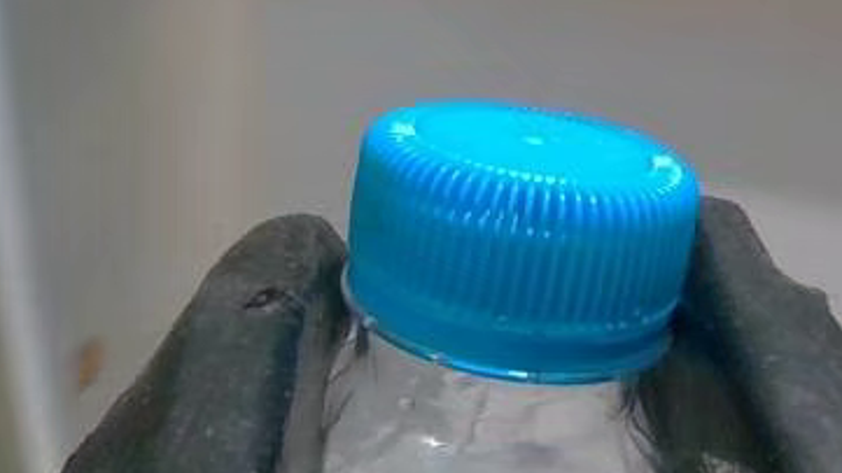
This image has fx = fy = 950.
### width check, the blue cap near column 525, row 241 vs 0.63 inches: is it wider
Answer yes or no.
yes

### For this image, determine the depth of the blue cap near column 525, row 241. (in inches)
~2.8 inches

